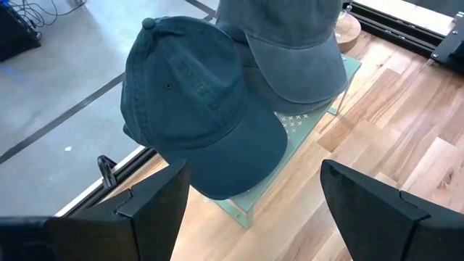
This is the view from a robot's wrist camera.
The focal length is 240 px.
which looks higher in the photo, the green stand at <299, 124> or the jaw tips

The green stand at <299, 124> is higher in the photo.

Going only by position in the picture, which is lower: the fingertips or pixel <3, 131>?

In the picture, the fingertips appear lower than pixel <3, 131>.

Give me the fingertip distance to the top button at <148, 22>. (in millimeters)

Around 231 millimeters, I'd say.

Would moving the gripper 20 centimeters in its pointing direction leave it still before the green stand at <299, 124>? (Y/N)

Y

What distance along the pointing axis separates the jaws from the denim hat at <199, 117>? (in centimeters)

Something like 16.3 centimeters.

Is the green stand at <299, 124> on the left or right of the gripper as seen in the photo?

Easy: right.

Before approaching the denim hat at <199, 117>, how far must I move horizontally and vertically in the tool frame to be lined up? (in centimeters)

The in-plane displacement from the gripper axis to the denim hat at <199, 117> amounts to 5.0 centimeters left and 2.0 centimeters down.

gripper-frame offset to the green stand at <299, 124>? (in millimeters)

It's 87 millimeters right, 54 millimeters down and 239 millimeters forward.

